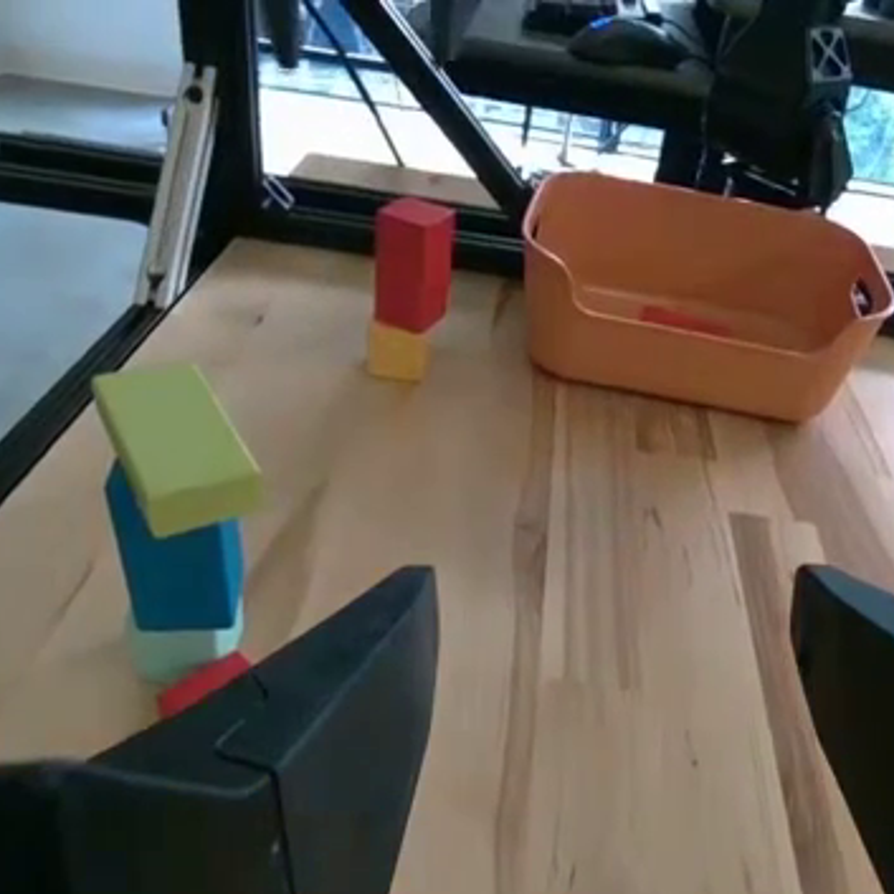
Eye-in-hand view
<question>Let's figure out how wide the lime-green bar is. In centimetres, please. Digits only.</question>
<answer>2.9</answer>
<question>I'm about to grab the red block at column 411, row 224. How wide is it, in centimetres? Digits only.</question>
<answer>3.6</answer>
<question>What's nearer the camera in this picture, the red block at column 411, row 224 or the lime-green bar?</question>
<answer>lime-green bar</answer>
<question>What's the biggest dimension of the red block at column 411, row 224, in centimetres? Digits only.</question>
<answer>6.7</answer>
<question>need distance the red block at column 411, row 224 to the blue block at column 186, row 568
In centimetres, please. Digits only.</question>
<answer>22.1</answer>
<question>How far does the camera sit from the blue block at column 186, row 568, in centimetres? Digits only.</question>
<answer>24.7</answer>
